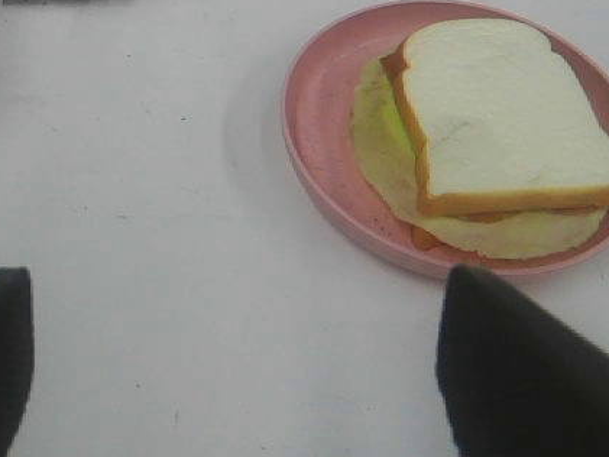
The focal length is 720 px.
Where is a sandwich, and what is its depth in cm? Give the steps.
Location: (480, 143)
Endpoints: (410, 36), (554, 252)
Size in the image = sqrt((554 - 410)**2 + (252 - 36)**2) = 260 px
True size ~ 14.7 cm
Depth = focal length * true size / size in the image = 720 * 14.7 / 260 = 40.7 cm
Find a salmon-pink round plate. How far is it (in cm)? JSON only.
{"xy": [323, 78], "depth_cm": 47.1}
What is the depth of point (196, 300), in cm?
38.4
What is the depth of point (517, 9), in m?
0.54
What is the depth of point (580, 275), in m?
0.40
